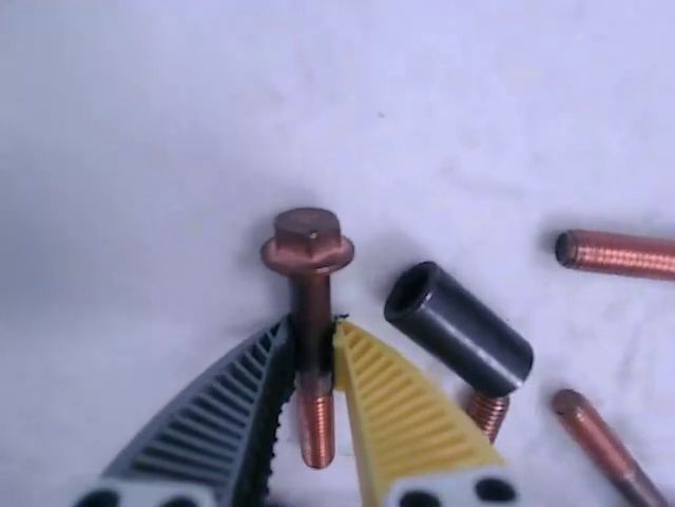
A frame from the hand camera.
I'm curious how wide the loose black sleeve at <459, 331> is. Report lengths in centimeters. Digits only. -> 1.7
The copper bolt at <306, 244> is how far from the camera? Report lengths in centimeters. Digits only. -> 10.3
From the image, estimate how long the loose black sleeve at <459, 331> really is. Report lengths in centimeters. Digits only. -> 3.9
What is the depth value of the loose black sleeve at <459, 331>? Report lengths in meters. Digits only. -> 0.112
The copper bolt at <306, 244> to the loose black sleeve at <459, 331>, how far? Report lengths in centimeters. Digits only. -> 4.2
